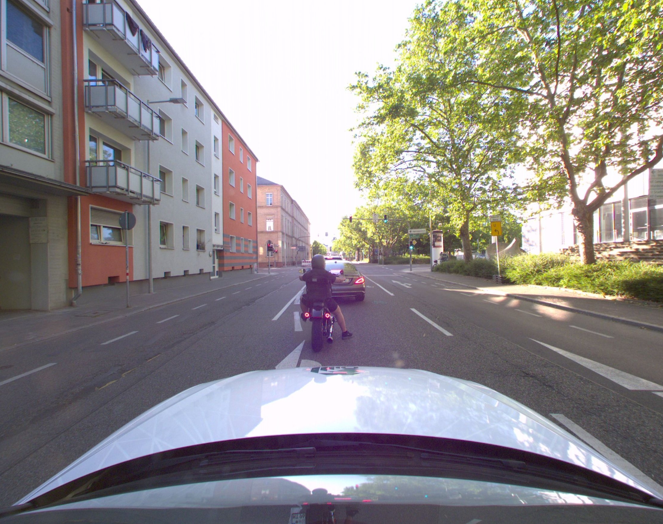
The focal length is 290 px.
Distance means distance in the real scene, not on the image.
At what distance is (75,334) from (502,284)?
53.2ft

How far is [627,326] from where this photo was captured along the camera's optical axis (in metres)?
6.47

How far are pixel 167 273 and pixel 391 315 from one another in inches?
492

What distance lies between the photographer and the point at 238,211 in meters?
25.7

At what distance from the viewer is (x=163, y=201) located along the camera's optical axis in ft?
47.6

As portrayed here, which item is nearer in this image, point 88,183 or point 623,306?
point 623,306

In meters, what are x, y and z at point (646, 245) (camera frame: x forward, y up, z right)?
(15.96, 0.88, 17.18)

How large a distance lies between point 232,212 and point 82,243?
1541 cm

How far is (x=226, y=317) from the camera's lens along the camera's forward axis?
7.99m

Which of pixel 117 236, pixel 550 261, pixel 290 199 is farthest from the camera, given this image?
pixel 290 199

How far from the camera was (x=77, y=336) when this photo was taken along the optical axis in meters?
6.40

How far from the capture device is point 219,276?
73.4 feet

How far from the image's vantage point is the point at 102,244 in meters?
10.7

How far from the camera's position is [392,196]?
24.3m

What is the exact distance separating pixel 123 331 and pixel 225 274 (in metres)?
16.6

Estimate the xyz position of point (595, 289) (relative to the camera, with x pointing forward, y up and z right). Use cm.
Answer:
(994, -93, 895)

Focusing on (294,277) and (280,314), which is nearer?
(280,314)

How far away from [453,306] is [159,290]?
1307 cm

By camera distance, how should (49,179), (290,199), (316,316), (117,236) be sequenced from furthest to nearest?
(290,199), (117,236), (49,179), (316,316)

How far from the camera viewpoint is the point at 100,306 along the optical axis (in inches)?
389

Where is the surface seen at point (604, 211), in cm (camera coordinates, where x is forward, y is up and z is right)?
(2502, 427, 2345)

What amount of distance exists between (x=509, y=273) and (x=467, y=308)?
742 cm
